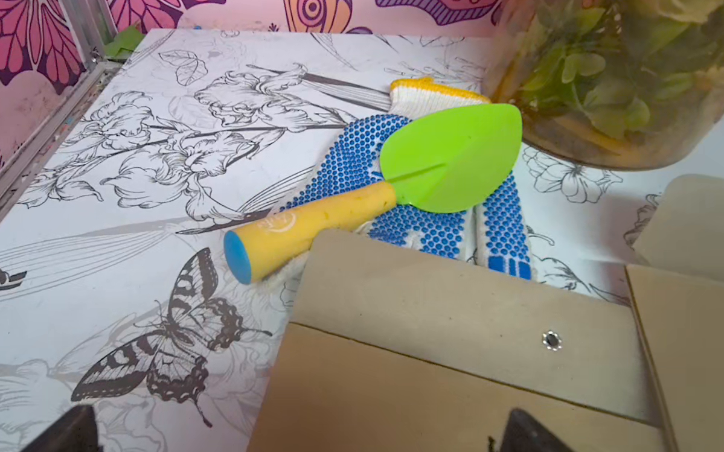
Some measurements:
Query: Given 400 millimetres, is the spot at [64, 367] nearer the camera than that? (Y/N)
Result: Y
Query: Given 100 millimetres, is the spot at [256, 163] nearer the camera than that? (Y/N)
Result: N
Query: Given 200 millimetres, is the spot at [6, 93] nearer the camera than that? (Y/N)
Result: N
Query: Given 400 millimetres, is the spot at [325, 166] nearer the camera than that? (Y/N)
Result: Y
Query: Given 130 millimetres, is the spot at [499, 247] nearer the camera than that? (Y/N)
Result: N
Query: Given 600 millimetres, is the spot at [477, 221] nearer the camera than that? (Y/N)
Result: Y
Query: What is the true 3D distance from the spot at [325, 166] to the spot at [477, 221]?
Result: 98 millimetres
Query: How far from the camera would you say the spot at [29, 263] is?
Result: 210 millimetres
